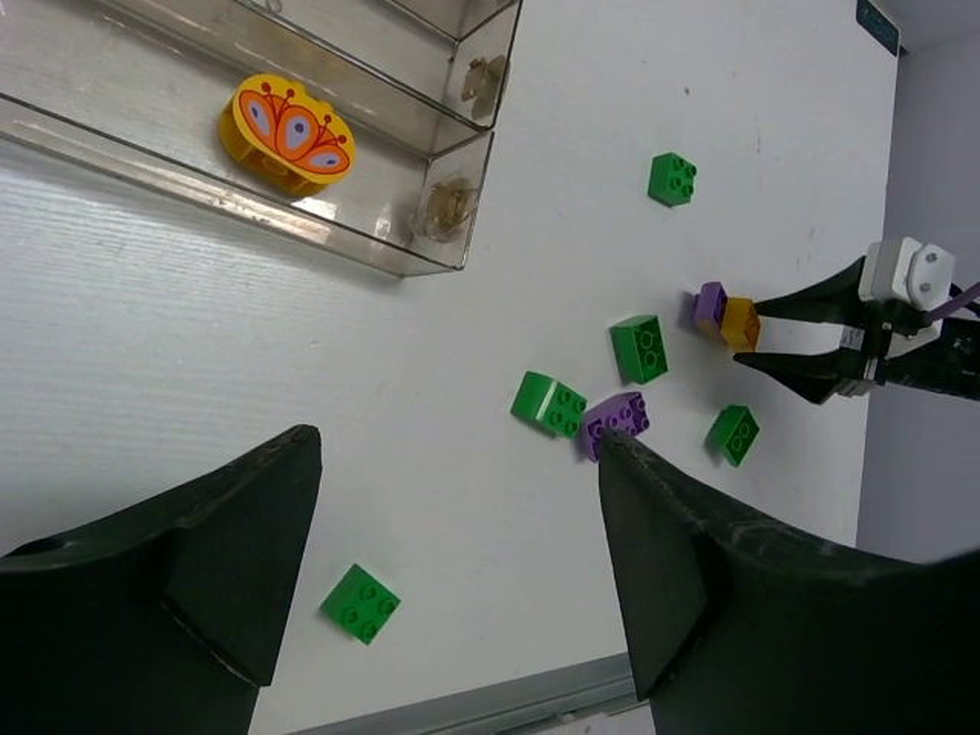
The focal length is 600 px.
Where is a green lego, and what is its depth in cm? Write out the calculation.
Pixel: (359, 604)
Opposite edges: (337, 586), (384, 624)
Size in the image = sqrt((384 - 337)**2 + (624 - 586)**2) = 60 px
Real size ~ 3.6 cm
Distance from the camera = focal length * real size / size in the image = 600 * 3.6 / 60 = 36.0 cm
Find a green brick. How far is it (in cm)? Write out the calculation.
Pixel: (637, 340)
Opposite edges: (633, 319), (646, 382)
Size in the image = sqrt((646 - 633)**2 + (382 - 319)**2) = 64 px
Real size ~ 5.2 cm
Distance from the camera = focal length * real size / size in the image = 600 * 5.2 / 64 = 48.8 cm
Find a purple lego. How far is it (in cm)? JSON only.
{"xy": [620, 412], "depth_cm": 46.0}
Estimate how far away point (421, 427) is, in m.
0.387
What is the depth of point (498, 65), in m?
0.335
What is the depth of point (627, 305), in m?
0.486
